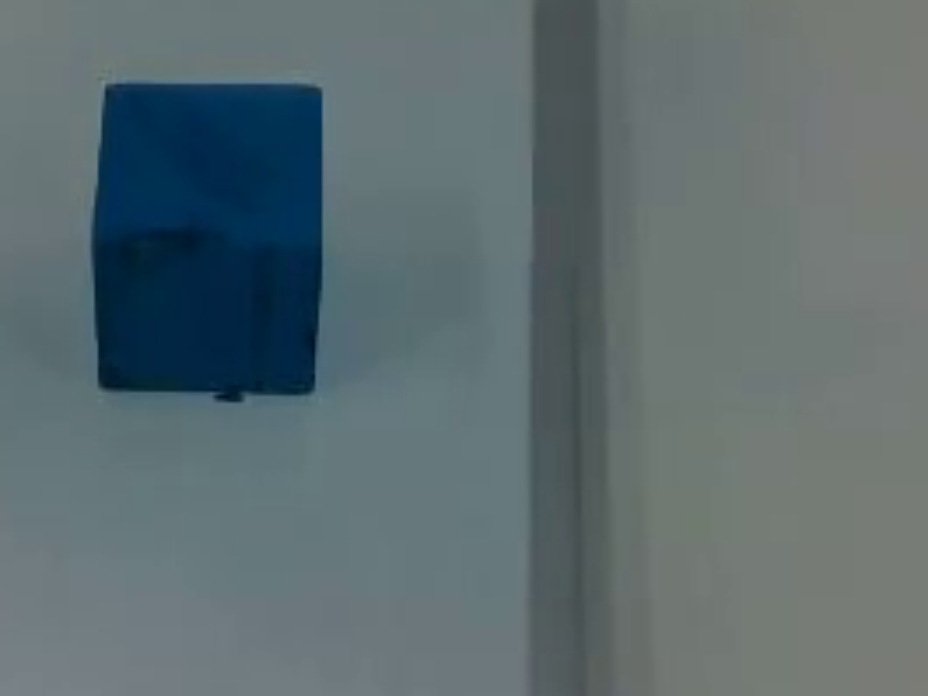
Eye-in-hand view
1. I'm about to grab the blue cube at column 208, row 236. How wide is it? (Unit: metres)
~0.048 m
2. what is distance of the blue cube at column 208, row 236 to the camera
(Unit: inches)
~17.5 in
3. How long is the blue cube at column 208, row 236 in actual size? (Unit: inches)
~2.7 in
